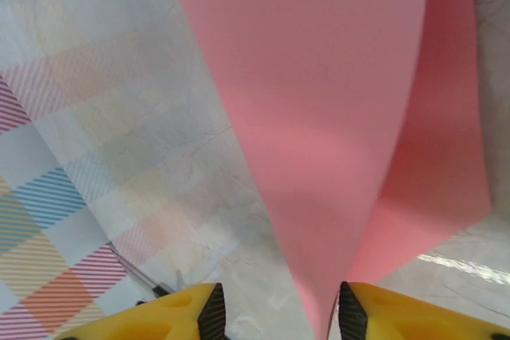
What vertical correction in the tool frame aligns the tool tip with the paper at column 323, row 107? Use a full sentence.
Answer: In the gripper's frame, the vertical correction needed to align with the paper at column 323, row 107 is 41 millimeters up.
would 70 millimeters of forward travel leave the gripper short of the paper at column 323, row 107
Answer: No
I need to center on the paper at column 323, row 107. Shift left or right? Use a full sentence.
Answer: For alignment with the paper at column 323, row 107, the direction of travel is right.
